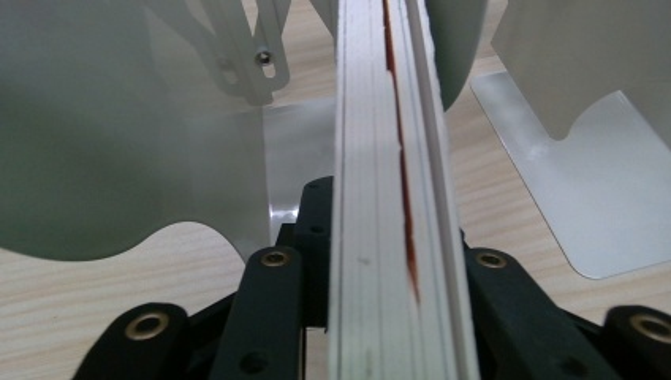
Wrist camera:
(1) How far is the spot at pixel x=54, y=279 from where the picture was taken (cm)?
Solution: 18.1 cm
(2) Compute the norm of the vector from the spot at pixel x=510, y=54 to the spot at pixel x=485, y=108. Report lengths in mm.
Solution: 33 mm
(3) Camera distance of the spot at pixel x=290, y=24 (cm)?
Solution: 25.9 cm
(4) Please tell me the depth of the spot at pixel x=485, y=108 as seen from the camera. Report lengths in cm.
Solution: 21.3 cm
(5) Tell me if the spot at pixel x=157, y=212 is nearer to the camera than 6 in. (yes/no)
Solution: yes
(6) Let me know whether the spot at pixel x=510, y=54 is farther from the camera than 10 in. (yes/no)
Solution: no
